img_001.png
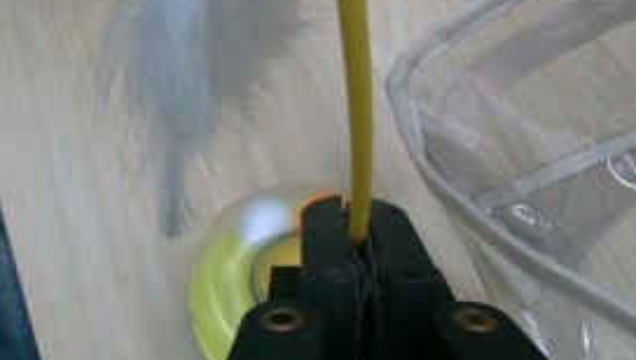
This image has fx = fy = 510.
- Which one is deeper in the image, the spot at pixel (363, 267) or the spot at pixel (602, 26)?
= spot at pixel (602, 26)
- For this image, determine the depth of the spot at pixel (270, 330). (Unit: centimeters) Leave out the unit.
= 7.0
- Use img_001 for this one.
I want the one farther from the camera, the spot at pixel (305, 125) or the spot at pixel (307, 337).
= spot at pixel (305, 125)
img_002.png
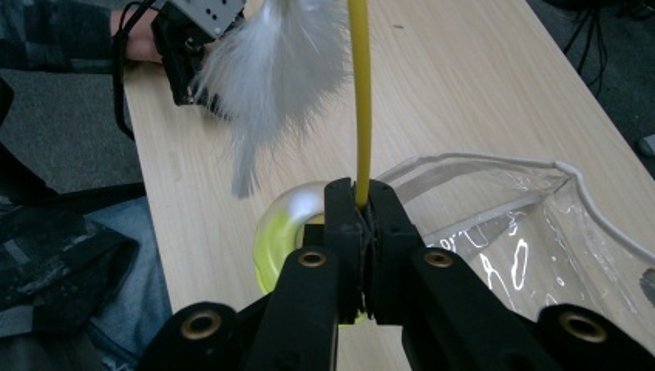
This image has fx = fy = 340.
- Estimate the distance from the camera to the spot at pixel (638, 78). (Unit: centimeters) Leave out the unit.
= 130.0
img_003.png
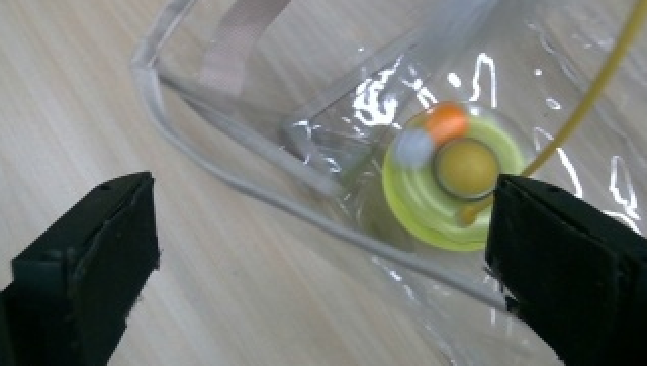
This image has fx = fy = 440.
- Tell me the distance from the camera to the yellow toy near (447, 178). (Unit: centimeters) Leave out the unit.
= 25.6
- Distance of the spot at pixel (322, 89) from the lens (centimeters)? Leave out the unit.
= 31.1
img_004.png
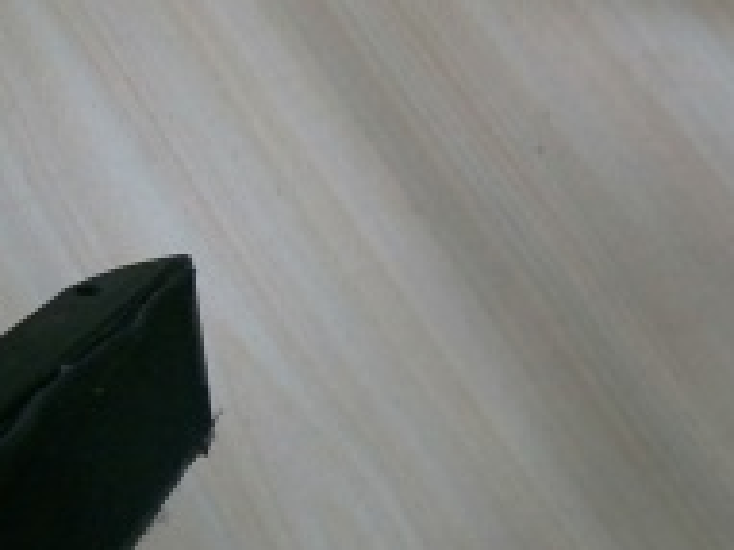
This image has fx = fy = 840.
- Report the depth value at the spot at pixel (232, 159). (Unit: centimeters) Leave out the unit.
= 22.3
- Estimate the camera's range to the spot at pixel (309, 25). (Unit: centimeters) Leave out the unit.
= 22.3
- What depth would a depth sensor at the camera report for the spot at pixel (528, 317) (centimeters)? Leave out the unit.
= 20.2
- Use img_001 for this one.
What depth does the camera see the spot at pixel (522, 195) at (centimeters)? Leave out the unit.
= 29.3
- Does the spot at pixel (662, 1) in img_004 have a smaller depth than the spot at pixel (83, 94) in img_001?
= Yes.
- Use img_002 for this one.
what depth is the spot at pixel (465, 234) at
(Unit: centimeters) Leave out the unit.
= 38.8
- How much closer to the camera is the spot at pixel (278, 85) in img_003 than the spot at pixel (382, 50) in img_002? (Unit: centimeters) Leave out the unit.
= 16.0
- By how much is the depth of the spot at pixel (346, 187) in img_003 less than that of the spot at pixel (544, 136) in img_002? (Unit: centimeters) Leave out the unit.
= 14.1
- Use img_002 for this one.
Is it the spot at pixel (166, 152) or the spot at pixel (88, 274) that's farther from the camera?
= spot at pixel (166, 152)
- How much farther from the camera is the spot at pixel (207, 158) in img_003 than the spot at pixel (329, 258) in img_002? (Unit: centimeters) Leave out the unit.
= 22.2
